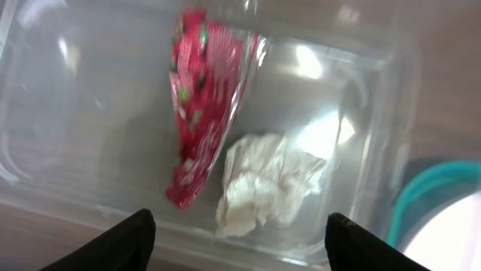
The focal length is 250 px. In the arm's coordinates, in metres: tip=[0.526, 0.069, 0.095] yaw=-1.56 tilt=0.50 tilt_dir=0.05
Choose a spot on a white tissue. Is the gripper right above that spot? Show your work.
White tissue: pixel (273, 172)
Spot straight below the gripper: (241, 200)
Offset right in the image ≈ 0.017 m
Offset up in the image ≈ 0.015 m
Image right, in the arm's axes = (cos(yaw), sin(yaw)) = (cos(-1.56), sin(-1.56)) = (0.011, -1.000)
Image up, in the arm's axes = (-sin(yaw), cos(yaw)) = (1.000, 0.011)
Move = offset right · image right + offset up · image up = 0.017 · (0.011, -1.000) + 0.015 · (1.000, 0.011) = (0.015, -0.017) m
Goal = tip + move = (0.526, 0.069) + (0.015, -0.017) = (0.541, 0.052) m
Distance to move = √(0.015² + (-0.017)²) = 0.023 m
Lined up (within 0.02 m)? 0.023 ≥ 0.02, so no
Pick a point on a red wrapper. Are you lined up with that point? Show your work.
Red wrapper: pixel (213, 53)
Spot straight below the gripper: (241, 200)
Offset right in the image ≈ -0.019 m
Offset up in the image ≈ 0.086 m
Image right, in the arm's axes = (cos(yaw), sin(yaw)) = (cos(-1.56), sin(-1.56)) = (0.011, -1.000)
Image up, in the arm's axes = (-sin(yaw), cos(yaw)) = (1.000, 0.011)
Move = offset right · image right + offset up · image up = -0.019 · (0.011, -1.000) + 0.086 · (1.000, 0.011) = (0.086, 0.020) m
Goal = tip + move = (0.526, 0.069) + (0.086, 0.020) = (0.612, 0.089) m
Distance to move = √(0.086² + 0.020²) = 0.088 m
Lined up (within 0.02 m)? 0.088 ≥ 0.02, so no
